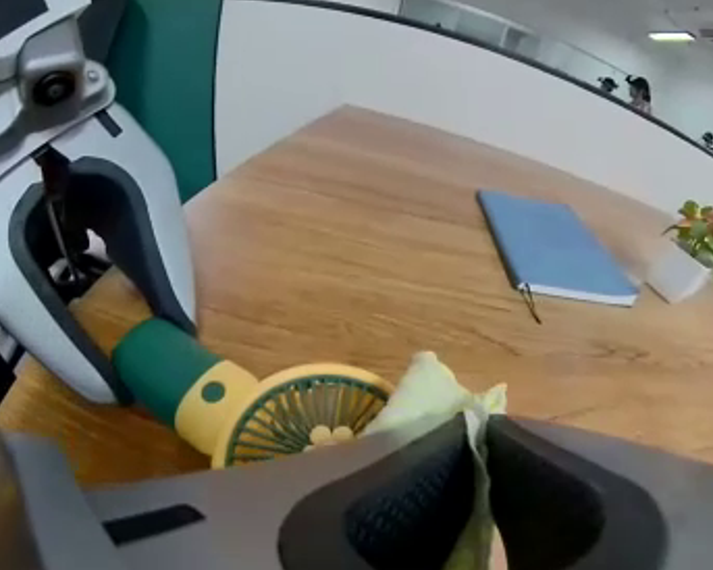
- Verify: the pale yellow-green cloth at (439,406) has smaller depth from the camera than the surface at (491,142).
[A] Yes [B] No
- [A]
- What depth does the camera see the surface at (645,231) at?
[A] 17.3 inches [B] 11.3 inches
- [A]
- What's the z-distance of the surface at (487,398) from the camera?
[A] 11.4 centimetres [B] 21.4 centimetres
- [A]
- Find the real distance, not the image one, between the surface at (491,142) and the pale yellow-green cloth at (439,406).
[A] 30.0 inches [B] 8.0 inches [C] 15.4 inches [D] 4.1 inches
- [A]
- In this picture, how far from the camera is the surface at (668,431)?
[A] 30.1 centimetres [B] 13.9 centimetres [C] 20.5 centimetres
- [B]
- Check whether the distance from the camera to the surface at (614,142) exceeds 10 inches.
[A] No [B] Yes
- [B]
